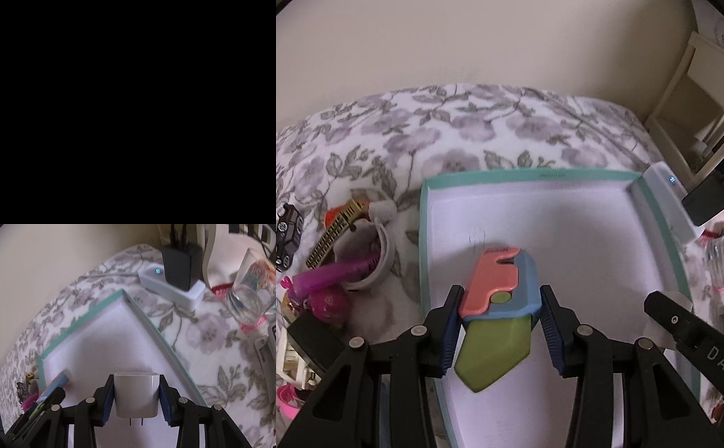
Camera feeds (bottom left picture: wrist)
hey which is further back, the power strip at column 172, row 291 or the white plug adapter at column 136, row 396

power strip

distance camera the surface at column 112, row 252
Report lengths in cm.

32.6

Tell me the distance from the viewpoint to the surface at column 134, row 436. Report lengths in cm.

11.5

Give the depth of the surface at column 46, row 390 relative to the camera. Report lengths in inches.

4.6

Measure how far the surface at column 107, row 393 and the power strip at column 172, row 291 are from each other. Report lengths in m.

0.160

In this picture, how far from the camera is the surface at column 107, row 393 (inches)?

3.2

